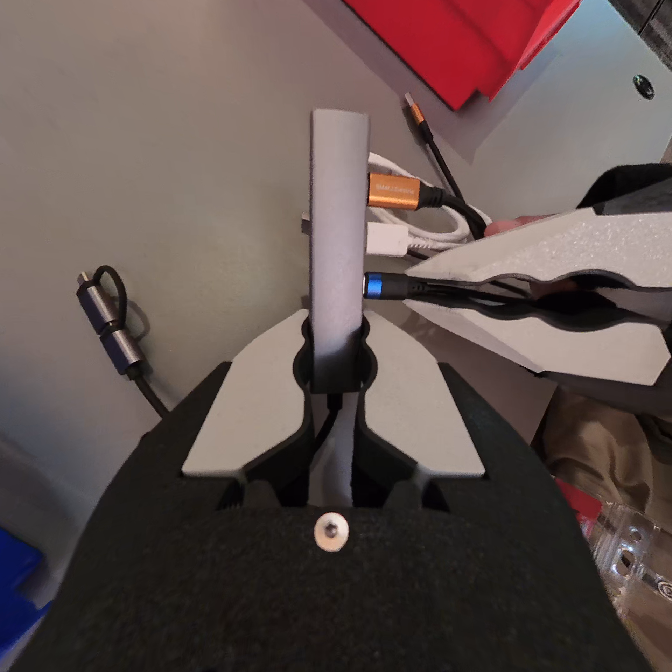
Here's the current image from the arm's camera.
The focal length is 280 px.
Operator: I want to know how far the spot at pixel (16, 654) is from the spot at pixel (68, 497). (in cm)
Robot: 6.3 cm
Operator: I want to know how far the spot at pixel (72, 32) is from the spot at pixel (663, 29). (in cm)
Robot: 334.2 cm
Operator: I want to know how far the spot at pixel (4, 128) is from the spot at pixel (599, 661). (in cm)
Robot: 29.5 cm
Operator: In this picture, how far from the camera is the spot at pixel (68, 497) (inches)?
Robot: 5.4 in
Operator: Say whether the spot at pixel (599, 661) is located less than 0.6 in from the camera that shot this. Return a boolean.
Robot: false
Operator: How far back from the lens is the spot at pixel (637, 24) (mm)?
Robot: 1728 mm
